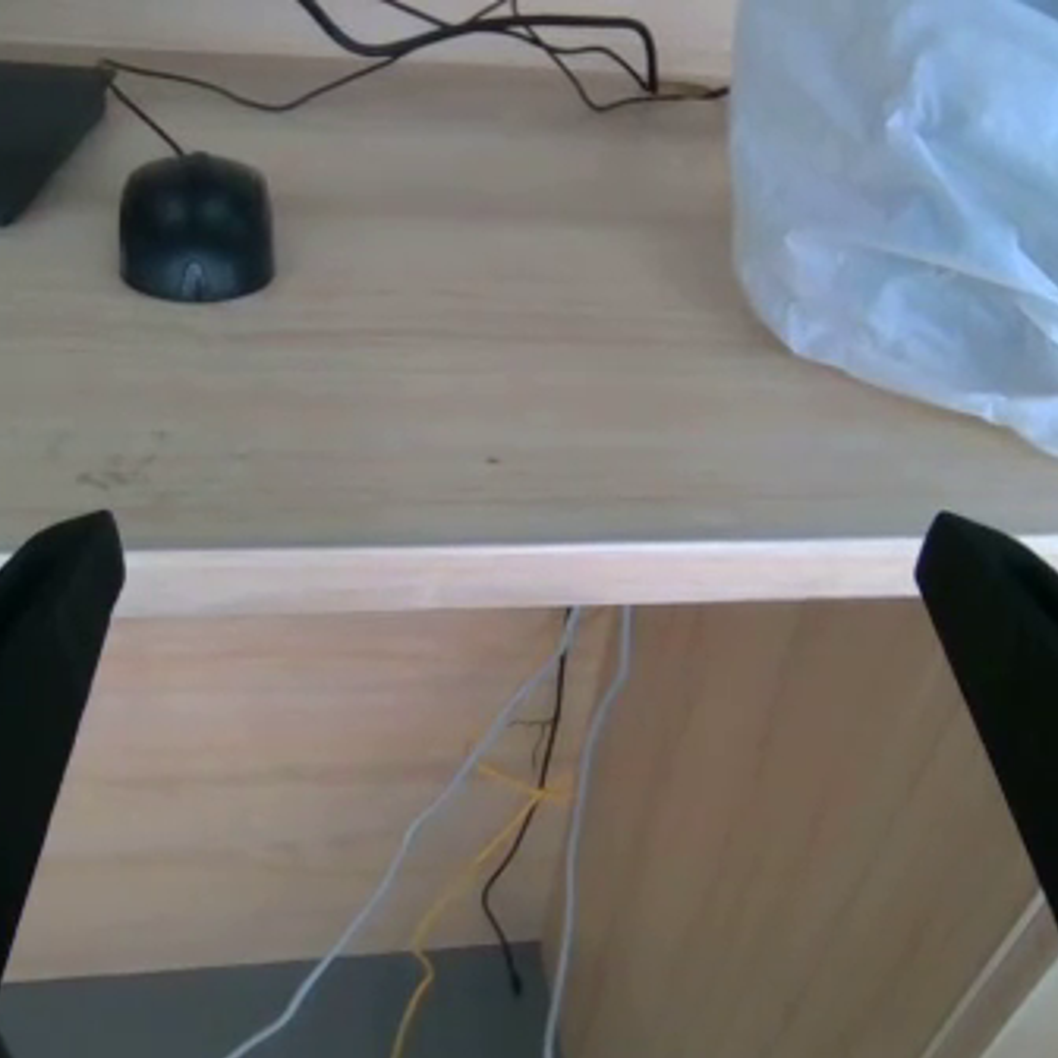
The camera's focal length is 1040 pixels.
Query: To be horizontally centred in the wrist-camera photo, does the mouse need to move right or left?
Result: Right.
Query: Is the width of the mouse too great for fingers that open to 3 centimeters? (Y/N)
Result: Y.
